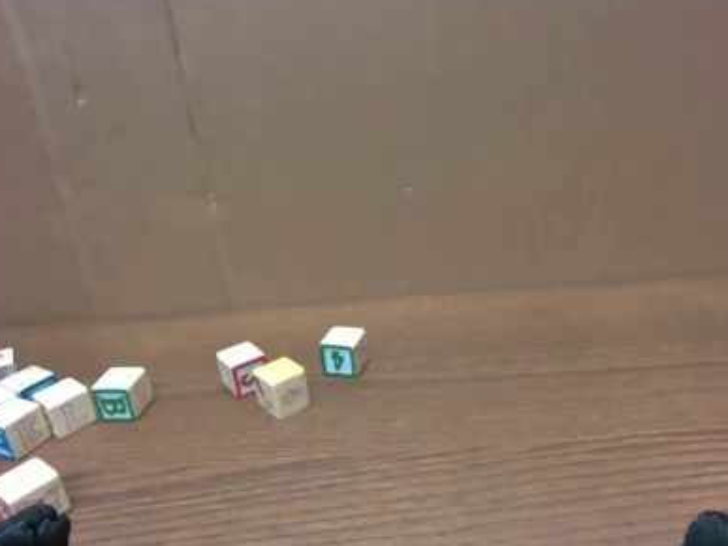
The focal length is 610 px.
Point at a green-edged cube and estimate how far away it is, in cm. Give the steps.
Pixel: (345, 343)
Edges: (345, 328), (345, 377)
Size in pixels = 377 - 328 = 49 px
Actual size ~ 4.0 cm
Depth = focal length * actual size / size in pixels = 610 * 4.0 / 49 = 49.8 cm
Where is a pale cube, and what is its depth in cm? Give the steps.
Pixel: (64, 400)
Edges: (55, 384), (78, 429)
Size in pixels = sqrt((78 - 55)**2 + (429 - 384)**2) = 51 px
Actual size ~ 3.8 cm
Depth = focal length * actual size / size in pixels = 610 * 3.8 / 51 = 45.5 cm
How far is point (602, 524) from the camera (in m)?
0.336
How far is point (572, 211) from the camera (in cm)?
60.1
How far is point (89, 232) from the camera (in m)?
0.606
